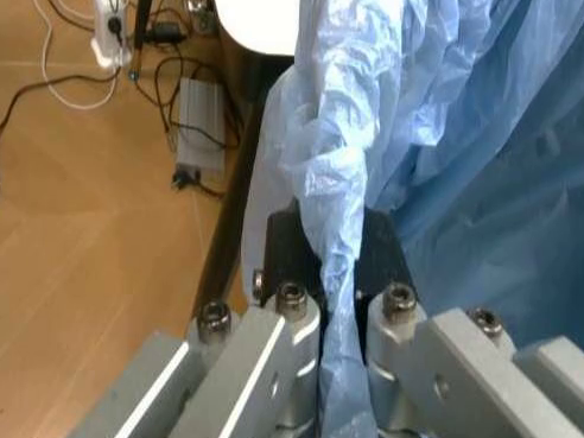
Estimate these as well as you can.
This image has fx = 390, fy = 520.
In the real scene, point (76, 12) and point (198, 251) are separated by 736 mm, point to point.
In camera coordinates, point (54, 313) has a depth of 843 mm.
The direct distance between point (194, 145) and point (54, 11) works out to 575 mm.
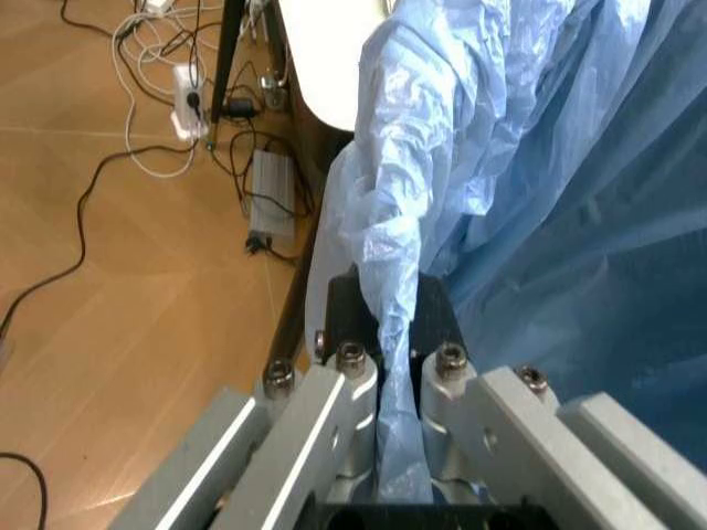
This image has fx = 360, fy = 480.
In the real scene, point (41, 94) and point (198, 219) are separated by 545 mm, point to point.
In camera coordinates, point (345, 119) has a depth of 235 mm.
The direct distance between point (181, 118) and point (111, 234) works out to 354 mm.
